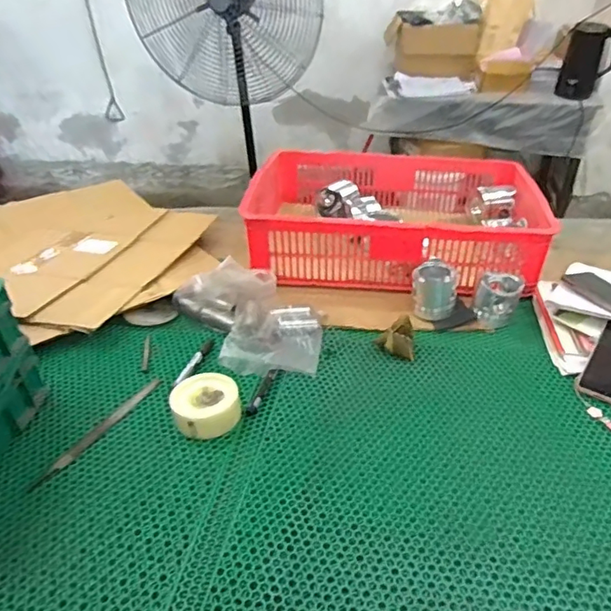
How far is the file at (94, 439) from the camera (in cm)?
77.0
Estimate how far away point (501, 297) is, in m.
0.926
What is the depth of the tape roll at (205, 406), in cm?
75.5
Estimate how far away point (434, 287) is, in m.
0.931
